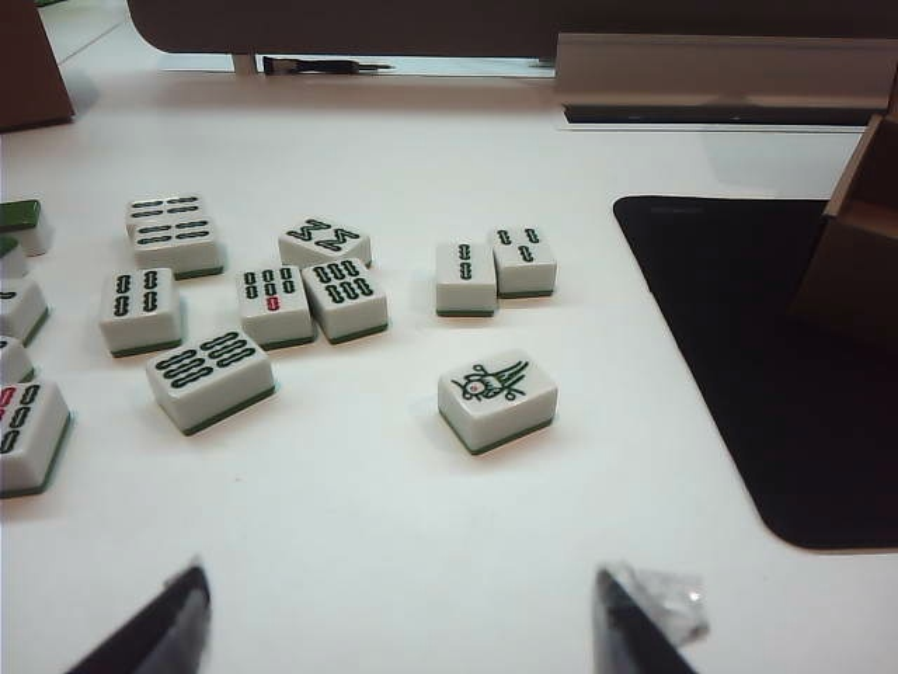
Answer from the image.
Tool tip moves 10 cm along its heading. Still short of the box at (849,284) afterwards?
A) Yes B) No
A) Yes
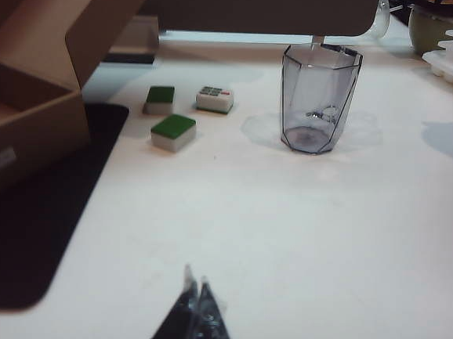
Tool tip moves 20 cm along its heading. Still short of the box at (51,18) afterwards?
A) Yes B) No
A) Yes
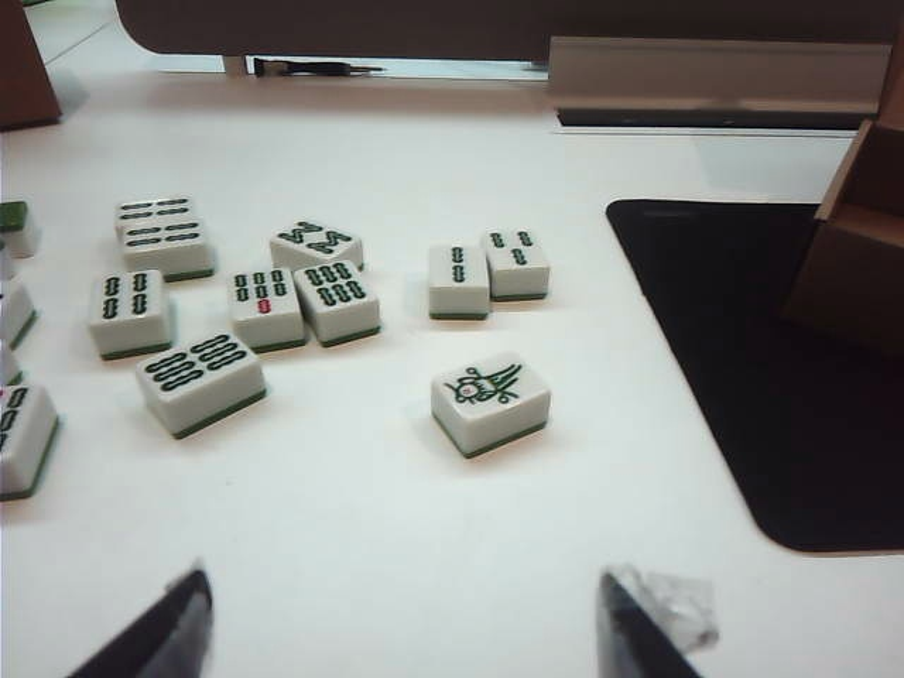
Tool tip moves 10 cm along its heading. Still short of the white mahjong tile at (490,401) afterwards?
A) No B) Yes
B) Yes
